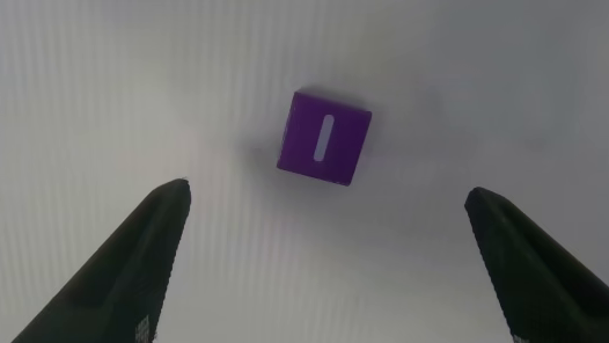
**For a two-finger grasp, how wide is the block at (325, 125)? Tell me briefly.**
roughly 1.1 inches

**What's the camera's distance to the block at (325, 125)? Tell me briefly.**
I'd say 5.4 inches.

